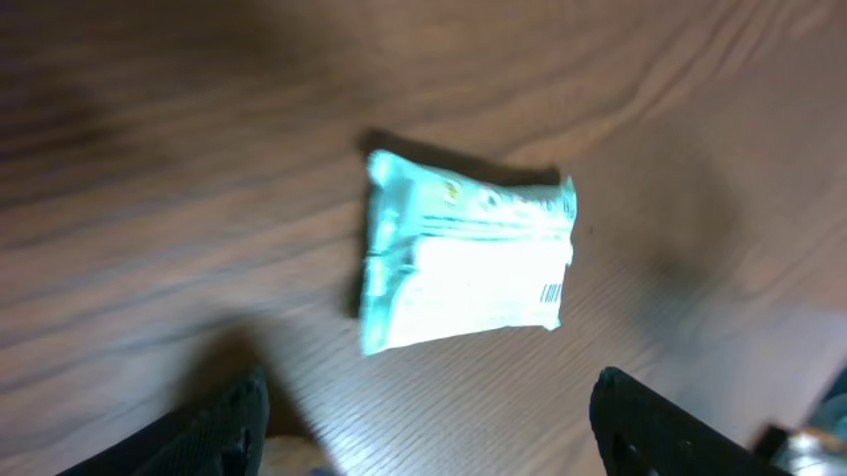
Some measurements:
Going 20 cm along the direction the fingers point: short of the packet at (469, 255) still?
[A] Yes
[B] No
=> [B] No
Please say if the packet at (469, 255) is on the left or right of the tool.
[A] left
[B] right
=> [B] right
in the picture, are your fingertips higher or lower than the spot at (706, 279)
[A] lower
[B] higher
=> [A] lower
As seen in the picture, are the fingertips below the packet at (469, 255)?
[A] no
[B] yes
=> [B] yes
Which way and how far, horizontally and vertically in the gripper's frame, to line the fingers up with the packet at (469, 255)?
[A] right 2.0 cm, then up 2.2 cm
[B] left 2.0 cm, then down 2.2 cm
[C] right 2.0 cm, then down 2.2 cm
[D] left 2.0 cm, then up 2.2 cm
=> [C] right 2.0 cm, then down 2.2 cm
